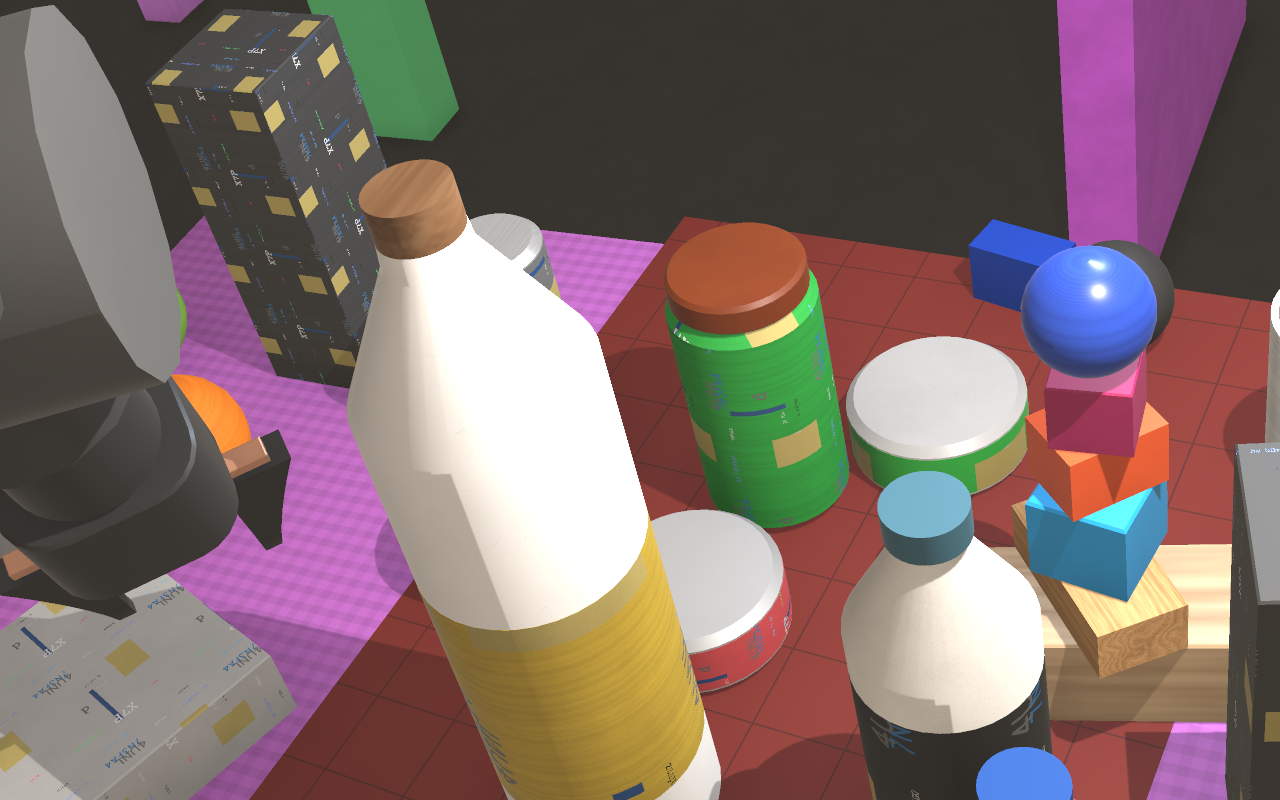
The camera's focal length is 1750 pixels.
How far back from the lens is the can seen at column 939, row 412?
[1] 33 cm
[2] 52 cm
[3] 21 cm
[4] 82 cm
=> 4
How far back from the lens is the cube seen at column 1096, row 411?
[1] 61 cm
[2] 94 cm
=> 1
How far back from the lens is the ball seen at column 1088, row 312?
[1] 58 cm
[2] 36 cm
=> 1
How far back from the lens is the spot at pixel column 1220, row 554?
[1] 181 cm
[2] 291 cm
[3] 113 cm
[4] 70 cm
=> 4
